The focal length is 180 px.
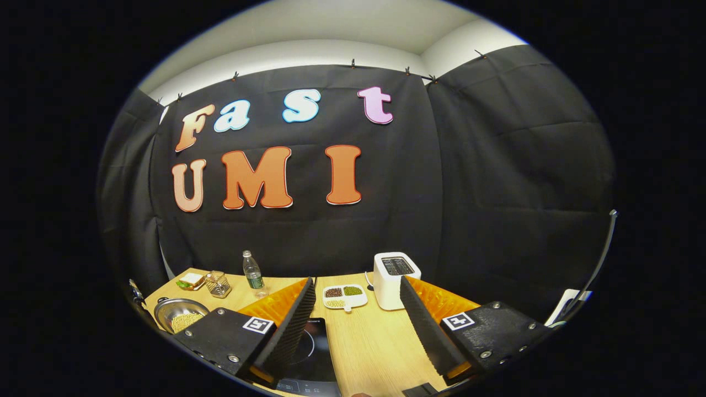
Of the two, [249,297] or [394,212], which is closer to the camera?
[249,297]

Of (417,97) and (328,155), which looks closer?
(328,155)

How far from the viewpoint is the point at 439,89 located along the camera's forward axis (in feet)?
2.77

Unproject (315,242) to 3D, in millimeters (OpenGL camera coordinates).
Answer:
(-187, -220, -833)

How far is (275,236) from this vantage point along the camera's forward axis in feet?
2.60

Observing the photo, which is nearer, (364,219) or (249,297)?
(249,297)

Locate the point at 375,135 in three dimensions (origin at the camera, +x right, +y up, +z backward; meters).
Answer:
(0.113, 0.403, -0.868)

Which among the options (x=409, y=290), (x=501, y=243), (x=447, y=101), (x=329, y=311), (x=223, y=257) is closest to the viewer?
(x=409, y=290)

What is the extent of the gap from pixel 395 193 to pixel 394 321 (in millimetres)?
685

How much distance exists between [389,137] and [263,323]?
0.98 meters

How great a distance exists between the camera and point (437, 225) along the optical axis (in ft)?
3.08

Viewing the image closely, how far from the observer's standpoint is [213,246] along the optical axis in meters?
0.72

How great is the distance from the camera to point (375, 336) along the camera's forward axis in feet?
1.17

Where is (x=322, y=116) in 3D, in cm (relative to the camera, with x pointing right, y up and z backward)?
(-15.8, 49.7, -79.2)

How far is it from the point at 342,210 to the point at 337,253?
249 mm

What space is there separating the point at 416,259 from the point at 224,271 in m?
1.13

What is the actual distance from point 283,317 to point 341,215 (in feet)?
2.53

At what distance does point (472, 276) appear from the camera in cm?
70.1

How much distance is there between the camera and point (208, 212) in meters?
0.69

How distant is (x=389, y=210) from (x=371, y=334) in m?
0.67

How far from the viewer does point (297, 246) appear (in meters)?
0.82

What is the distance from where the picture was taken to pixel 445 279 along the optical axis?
86.6cm

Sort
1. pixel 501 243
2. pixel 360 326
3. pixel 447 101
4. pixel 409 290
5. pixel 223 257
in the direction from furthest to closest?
pixel 447 101 → pixel 223 257 → pixel 501 243 → pixel 360 326 → pixel 409 290
